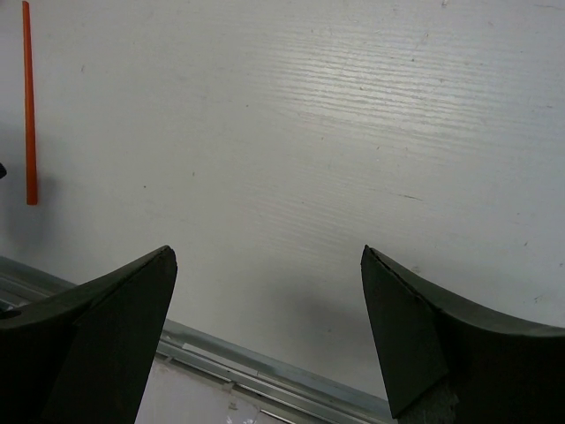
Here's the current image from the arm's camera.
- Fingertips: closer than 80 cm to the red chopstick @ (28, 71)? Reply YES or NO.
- YES.
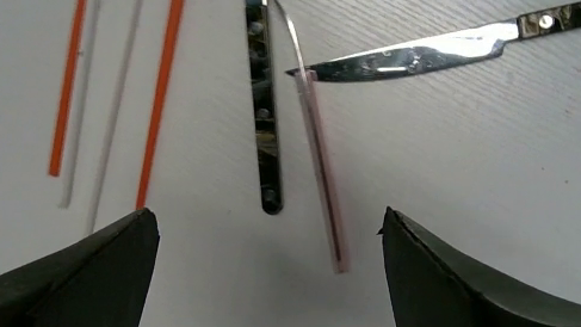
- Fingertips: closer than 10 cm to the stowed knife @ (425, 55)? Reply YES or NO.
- NO.
